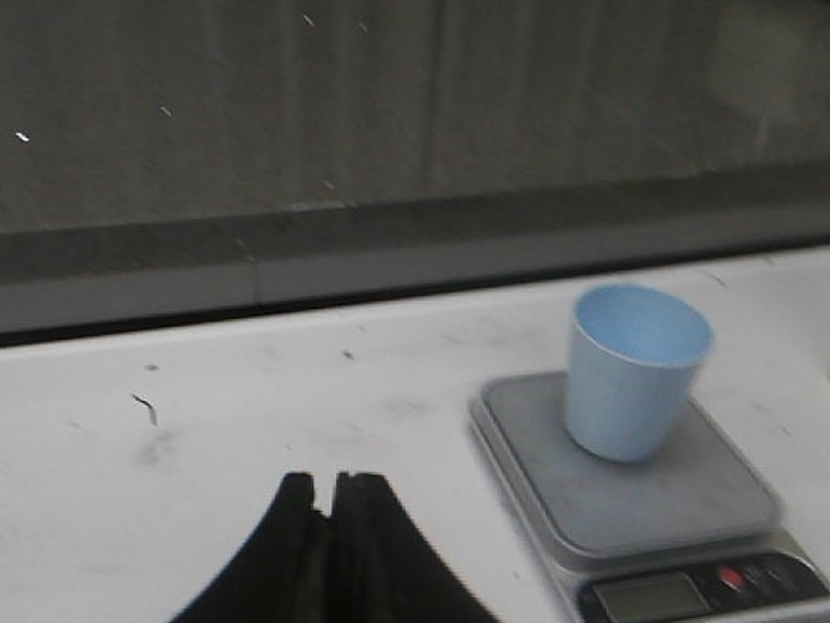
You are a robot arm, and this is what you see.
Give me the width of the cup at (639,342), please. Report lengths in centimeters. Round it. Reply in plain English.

Measured across, the cup at (639,342) comes to 7 cm.

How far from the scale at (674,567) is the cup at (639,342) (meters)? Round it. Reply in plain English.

The scale at (674,567) lies at a distance from the cup at (639,342) of about 0.13 m.

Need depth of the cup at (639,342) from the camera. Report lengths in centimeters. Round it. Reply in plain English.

From where the picture was taken, the cup at (639,342) is about 47 cm away.

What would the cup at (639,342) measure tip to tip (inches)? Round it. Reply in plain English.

Lengthwise, the cup at (639,342) comes in at around 4 in.

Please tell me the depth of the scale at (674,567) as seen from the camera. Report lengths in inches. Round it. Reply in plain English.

The estimated depth of the scale at (674,567) from the camera is 17 in.

